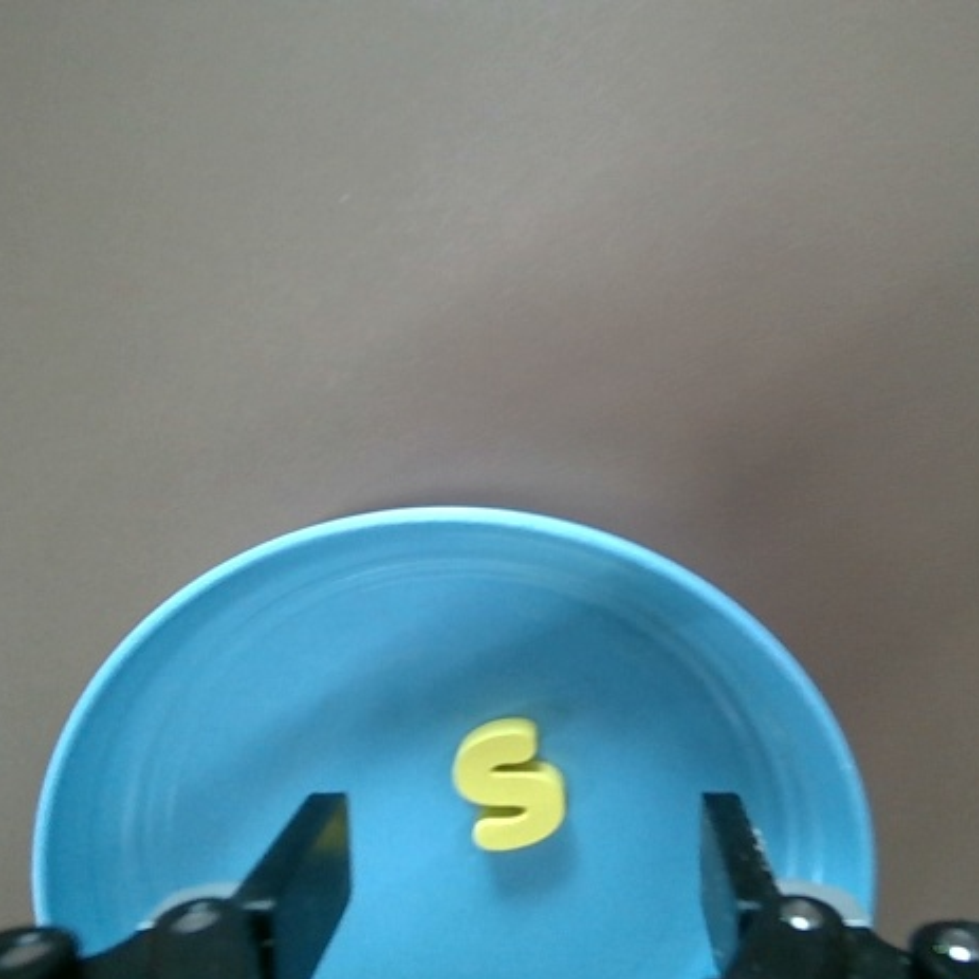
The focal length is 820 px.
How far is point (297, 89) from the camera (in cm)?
17.6
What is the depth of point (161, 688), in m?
0.188
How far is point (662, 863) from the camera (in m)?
0.211
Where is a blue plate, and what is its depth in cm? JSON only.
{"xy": [337, 656], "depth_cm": 19.5}
